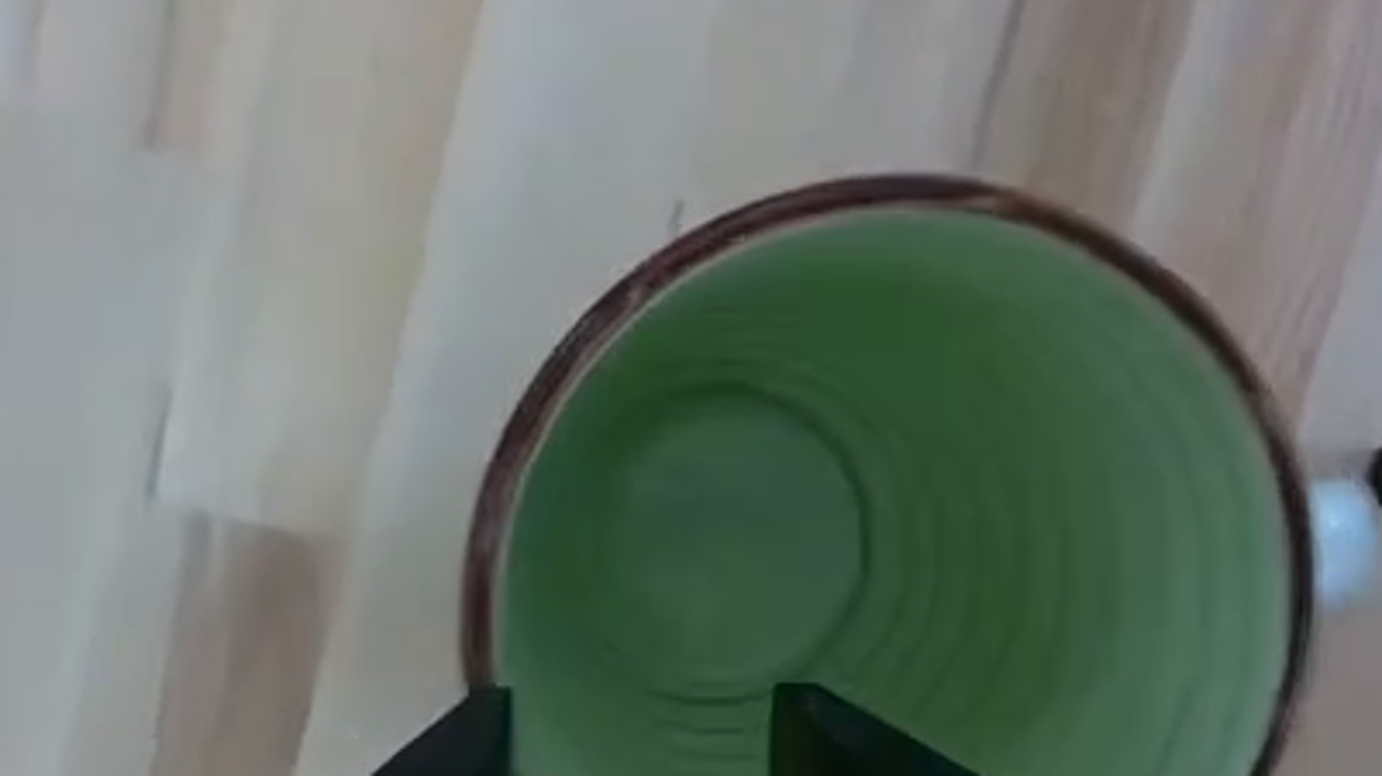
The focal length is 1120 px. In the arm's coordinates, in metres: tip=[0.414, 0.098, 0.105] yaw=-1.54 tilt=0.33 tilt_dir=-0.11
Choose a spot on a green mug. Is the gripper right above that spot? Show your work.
Green mug: at (901, 584)
Going straight down, the gripper lands at: (571, 638)
Gap right in the image ≈ 0.054 m
Gap up in the image ≈ 0.009 m
Image right, in the arm's axes = (cos(yaw), sin(yaw)) = (cos(-1.54), sin(-1.54)) = (0.031, -1.000)
Image up, in the arm's axes = (-sin(yaw), cos(yaw)) = (1.000, 0.031)
Move = gap right × image right + gap up × image up = 0.054 × (0.031, -1.000) + 0.009 × (1.000, 0.031) = (0.011, -0.054) m
Target = tip + move = (0.414, 0.098) + (0.011, -0.054) = (0.425, 0.044) m
Length of the move = √(0.011² + (-0.054)²) = 0.055 m
Lined up (within 0.02 m)? 0.055 ≥ 0.02, so no
